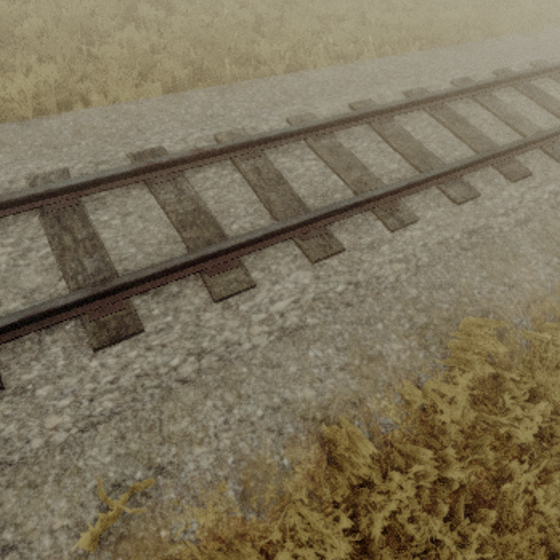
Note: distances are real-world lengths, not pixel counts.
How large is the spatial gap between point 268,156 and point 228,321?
2.59m

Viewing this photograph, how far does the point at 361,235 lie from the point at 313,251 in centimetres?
66

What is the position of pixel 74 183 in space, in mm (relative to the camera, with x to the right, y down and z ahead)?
(-2108, -1051, 5810)

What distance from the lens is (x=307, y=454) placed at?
453 centimetres

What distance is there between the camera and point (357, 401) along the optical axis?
4.73 meters

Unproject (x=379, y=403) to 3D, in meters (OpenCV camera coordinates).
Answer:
(0.95, 1.13, 4.79)

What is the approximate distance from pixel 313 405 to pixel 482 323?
1881 millimetres

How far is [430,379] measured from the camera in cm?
493

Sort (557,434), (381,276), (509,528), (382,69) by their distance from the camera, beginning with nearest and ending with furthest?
(509,528), (557,434), (381,276), (382,69)

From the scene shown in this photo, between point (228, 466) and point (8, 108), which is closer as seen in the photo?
point (228, 466)

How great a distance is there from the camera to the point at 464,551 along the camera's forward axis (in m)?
4.07

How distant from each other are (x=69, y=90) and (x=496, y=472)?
25.6 ft

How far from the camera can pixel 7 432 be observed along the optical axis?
4.40 m

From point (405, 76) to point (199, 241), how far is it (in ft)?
17.6

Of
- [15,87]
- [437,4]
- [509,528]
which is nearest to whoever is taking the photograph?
[509,528]

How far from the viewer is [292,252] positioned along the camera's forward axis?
5.59 m

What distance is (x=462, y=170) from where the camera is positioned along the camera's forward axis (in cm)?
654

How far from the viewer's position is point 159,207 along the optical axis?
5.95 meters

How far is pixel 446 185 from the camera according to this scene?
636 cm

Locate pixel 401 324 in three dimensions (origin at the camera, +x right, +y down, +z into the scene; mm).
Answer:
(1279, 453, 5218)

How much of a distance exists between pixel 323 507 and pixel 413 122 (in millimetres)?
5404

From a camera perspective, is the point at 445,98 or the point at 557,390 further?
the point at 445,98

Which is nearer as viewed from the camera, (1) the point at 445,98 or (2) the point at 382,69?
(1) the point at 445,98
